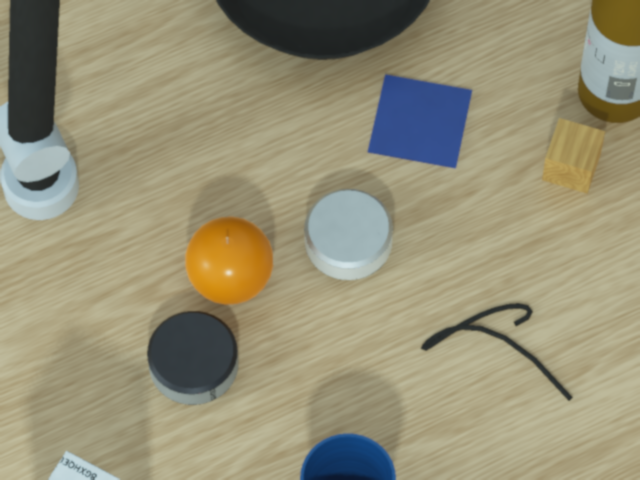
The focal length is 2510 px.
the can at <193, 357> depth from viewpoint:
2.3 m
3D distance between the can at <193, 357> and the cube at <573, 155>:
0.4 m
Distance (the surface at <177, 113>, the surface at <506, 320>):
0.4 m
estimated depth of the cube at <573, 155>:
2.4 m
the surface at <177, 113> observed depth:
2.5 m
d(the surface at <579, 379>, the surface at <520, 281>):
0.1 m
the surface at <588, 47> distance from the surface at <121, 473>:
0.6 m
